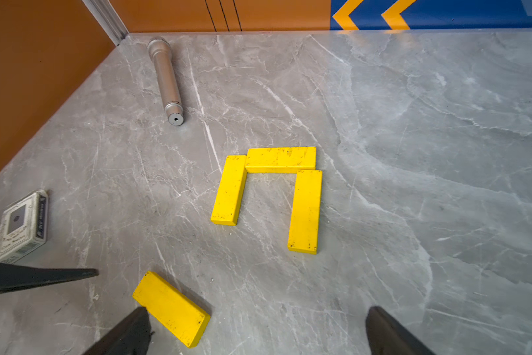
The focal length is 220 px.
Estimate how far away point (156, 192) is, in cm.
32.7
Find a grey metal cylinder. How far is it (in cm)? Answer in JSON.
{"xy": [160, 52], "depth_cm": 44.1}
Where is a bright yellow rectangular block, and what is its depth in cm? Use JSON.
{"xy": [226, 210], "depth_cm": 26.8}
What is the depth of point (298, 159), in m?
0.28
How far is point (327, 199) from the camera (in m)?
0.26
